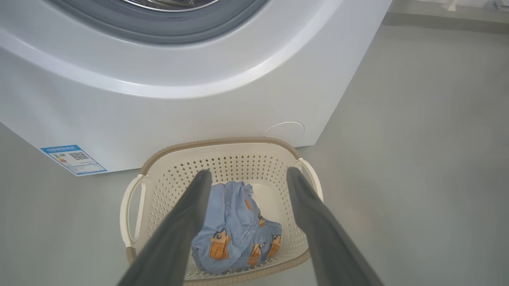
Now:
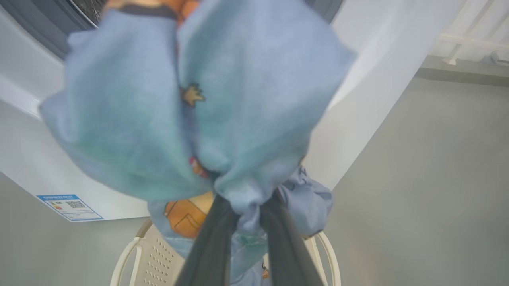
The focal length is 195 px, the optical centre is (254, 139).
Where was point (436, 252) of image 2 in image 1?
[417, 186]
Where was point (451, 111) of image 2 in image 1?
[445, 59]
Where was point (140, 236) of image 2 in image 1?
[143, 174]
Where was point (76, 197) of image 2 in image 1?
[78, 147]
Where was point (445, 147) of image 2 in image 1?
[435, 94]
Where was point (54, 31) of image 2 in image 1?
out of view
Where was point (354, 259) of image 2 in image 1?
[341, 192]
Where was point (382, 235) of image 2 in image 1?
[367, 172]
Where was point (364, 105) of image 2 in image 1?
[347, 36]
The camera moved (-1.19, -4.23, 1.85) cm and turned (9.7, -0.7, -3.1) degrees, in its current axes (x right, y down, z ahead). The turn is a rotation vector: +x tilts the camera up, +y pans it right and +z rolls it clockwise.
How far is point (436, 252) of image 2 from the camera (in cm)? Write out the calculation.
Match in image 1: (417, 186)
Lens distortion: too large to triangulate
Depth ≈ 41.4 cm
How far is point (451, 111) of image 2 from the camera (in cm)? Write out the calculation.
Match in image 1: (445, 59)
Lens distortion: too large to triangulate
Depth ≈ 84.4 cm
